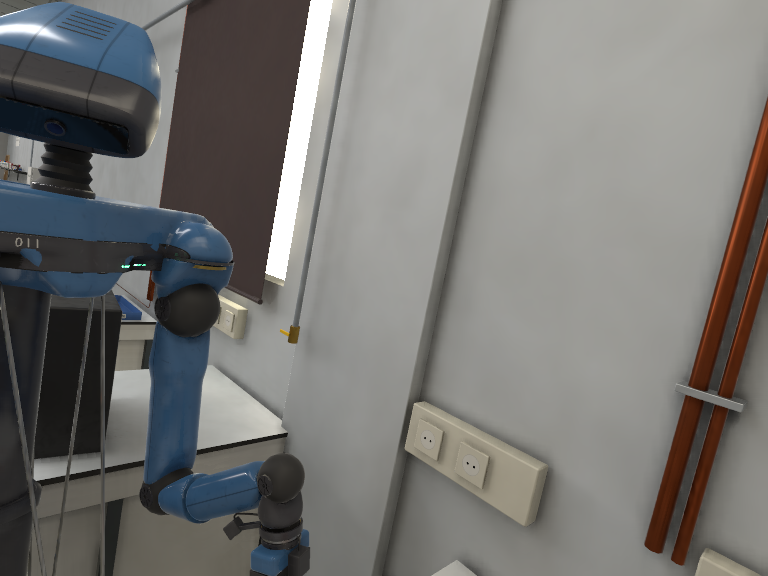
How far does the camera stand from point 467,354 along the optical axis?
1196 mm

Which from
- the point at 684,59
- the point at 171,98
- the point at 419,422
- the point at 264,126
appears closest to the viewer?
the point at 684,59

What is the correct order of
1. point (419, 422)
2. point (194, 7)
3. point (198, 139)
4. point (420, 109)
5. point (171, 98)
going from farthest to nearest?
point (171, 98)
point (194, 7)
point (198, 139)
point (420, 109)
point (419, 422)

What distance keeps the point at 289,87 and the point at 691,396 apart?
65.82 inches

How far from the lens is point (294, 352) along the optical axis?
1.674 metres

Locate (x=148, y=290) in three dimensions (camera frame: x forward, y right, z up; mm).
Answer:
(2875, -1505, -16)

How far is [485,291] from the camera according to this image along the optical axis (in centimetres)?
116.8

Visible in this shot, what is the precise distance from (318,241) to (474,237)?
2.061ft

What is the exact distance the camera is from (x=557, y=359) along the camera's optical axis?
102.4 cm

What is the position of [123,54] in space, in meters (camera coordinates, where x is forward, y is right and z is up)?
(0.646, -0.374, 0.335)

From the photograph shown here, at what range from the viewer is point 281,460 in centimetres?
71.7

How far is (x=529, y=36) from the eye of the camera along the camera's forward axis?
44.24 inches

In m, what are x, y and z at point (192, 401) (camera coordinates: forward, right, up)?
(0.863, -0.367, -0.218)

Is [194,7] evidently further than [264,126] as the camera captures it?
Yes

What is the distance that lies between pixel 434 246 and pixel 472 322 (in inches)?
9.07

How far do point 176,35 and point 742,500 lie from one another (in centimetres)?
353.5

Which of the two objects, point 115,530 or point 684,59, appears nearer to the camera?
point 684,59

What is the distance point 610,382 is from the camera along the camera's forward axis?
942mm

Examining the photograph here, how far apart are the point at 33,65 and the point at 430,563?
53.63 inches

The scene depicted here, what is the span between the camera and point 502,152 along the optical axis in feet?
3.799

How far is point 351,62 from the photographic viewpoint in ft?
5.052

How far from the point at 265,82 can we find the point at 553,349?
1623 millimetres

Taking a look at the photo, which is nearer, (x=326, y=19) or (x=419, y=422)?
(x=419, y=422)
